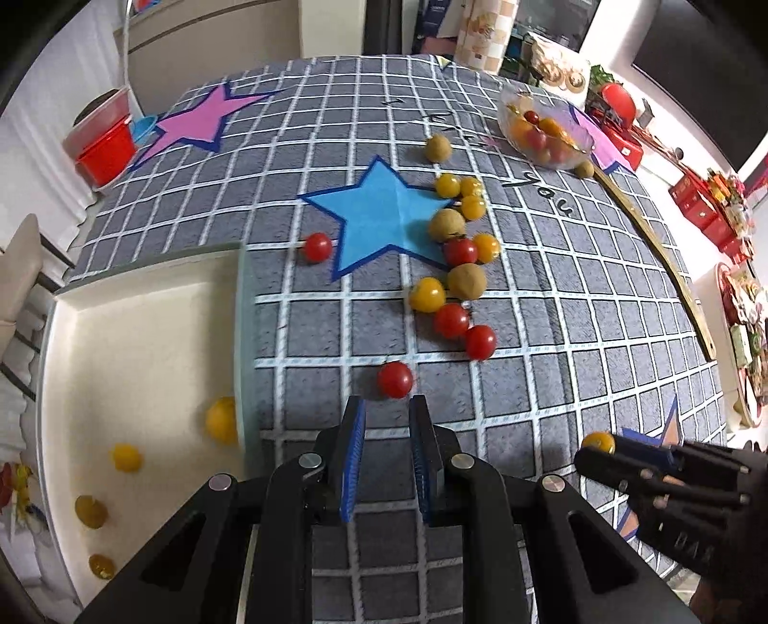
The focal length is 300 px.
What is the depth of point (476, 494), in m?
0.064
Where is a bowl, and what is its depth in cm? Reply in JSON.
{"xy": [545, 130], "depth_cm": 24.8}
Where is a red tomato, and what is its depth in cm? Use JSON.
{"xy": [395, 379], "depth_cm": 16.0}
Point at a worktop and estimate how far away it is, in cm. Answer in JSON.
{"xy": [600, 307], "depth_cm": 20.8}
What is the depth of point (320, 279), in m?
0.194
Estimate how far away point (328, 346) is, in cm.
17.7
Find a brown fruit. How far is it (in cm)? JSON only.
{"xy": [466, 281], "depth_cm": 18.1}
